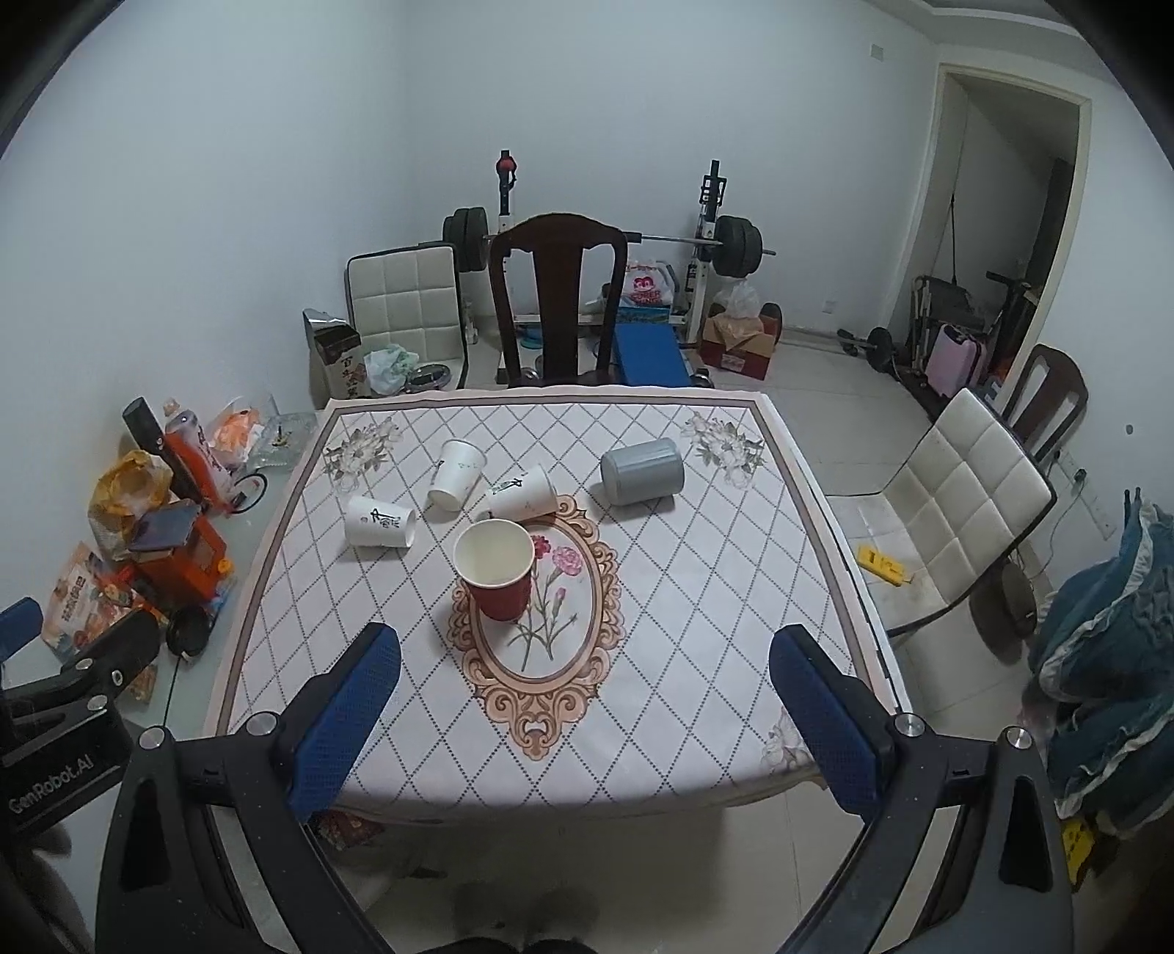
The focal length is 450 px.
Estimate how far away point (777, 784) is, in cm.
41.8
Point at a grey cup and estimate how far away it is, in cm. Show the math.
Pixel: (643, 472)
Edge pixels: (635, 445), (648, 503)
Apparent span = sqrt((648 - 635)^2 + (503 - 445)^2) = 59 px
Actual span ≈ 8.4 cm
Distance from the camera = focal length * actual span / apparent span = 450 * 8.4 / 59 = 64.1 cm
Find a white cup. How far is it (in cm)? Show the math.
Pixel: (521, 494)
Edge pixels: (487, 509), (554, 486)
Apparent span = sqrt((554 - 487)^2 + (509 - 486)^2) = 71 px
Actual span ≈ 9.4 cm
Distance from the camera = focal length * actual span / apparent span = 450 * 9.4 / 71 = 59.6 cm
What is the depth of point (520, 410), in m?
0.814
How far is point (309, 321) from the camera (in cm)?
108.0
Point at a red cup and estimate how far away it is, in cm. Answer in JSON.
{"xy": [497, 568], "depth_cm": 47.7}
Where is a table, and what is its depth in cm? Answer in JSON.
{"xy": [734, 456], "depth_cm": 74.9}
